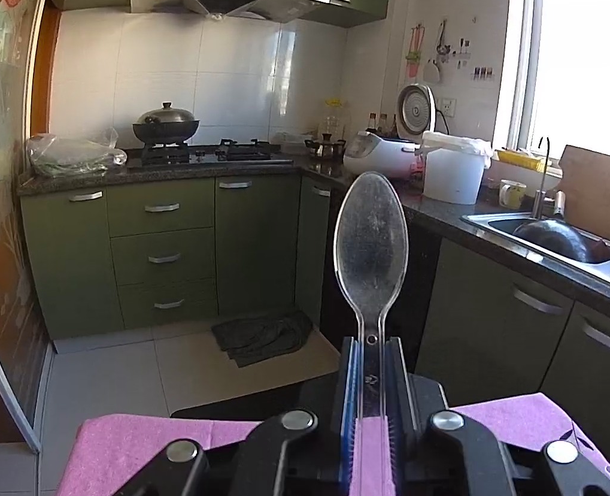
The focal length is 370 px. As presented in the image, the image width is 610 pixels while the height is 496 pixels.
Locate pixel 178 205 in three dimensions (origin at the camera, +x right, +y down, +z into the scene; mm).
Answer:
(-535, -178, 1473)

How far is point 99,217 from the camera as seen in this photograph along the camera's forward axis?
133.8 centimetres

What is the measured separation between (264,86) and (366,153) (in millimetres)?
980

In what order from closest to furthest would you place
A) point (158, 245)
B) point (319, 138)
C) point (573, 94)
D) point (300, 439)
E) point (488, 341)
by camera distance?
point (300, 439), point (488, 341), point (573, 94), point (158, 245), point (319, 138)

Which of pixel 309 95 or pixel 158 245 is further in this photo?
pixel 309 95

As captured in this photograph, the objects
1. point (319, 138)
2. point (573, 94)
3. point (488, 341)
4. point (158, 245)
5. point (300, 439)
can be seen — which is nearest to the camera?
point (300, 439)

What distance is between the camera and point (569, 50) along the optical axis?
40.64 inches

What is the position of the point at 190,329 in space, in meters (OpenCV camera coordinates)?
(-0.579, 0.393, 1.746)

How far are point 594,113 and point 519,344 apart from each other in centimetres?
99.1

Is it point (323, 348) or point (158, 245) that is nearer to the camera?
point (158, 245)

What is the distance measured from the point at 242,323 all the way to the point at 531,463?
71.65 inches

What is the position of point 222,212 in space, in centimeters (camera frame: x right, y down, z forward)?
(-36.1, -15.1, 157.1)

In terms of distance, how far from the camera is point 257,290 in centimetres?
179.1

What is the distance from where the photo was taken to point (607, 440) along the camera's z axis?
478mm

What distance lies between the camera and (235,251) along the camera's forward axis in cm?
166.6

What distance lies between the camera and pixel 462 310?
0.87m

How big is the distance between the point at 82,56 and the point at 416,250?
1.87 m

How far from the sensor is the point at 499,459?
58mm

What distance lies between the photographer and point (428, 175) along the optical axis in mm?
1153

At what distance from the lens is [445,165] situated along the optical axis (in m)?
1.09

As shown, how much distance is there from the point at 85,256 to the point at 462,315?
143.2 centimetres

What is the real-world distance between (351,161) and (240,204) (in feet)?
1.71
